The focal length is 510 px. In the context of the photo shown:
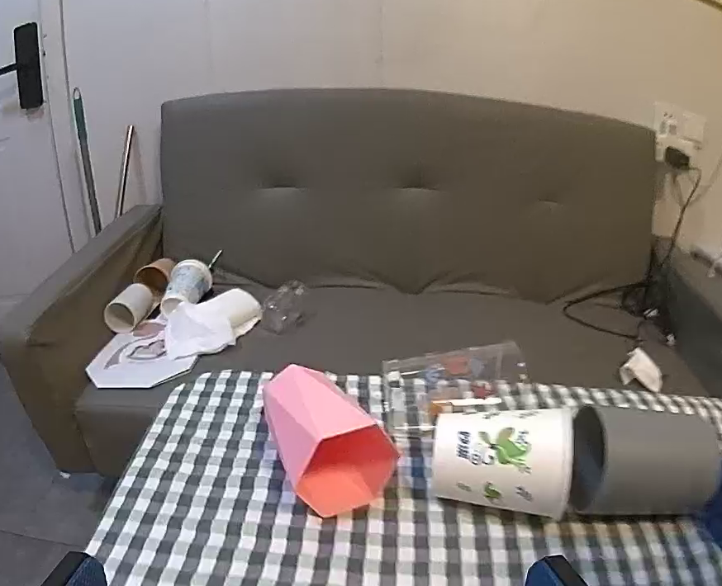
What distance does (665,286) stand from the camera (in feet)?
3.432

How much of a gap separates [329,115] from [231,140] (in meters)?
0.224

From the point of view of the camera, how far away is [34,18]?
3.424 feet

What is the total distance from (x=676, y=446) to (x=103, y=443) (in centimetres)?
85.8

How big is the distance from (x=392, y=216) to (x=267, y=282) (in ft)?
1.055

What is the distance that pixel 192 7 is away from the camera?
106.5 cm

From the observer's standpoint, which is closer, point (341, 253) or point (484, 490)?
point (484, 490)

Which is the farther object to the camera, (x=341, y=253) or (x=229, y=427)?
(x=341, y=253)

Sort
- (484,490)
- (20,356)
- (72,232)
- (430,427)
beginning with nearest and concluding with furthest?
(484,490), (430,427), (20,356), (72,232)

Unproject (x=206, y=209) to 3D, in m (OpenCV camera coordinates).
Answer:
(-0.348, -0.205, 1.136)

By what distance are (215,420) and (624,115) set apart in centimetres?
122.5

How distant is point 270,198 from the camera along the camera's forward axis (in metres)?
1.125

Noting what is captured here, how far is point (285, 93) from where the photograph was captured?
3.560 ft

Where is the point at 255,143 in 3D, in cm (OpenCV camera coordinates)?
(-22.7, -34.7, 110.3)

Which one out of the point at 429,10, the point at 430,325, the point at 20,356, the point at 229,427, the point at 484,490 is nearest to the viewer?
the point at 484,490

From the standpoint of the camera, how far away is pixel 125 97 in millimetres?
1152

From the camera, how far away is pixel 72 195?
1254mm

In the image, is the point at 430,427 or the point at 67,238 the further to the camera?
the point at 67,238

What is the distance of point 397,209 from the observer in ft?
3.665

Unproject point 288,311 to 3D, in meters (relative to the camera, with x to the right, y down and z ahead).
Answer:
(-0.135, 0.034, 0.952)

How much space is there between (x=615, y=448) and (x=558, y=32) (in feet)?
3.724

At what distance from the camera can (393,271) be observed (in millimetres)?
1141

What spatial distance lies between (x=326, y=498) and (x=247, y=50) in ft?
3.659
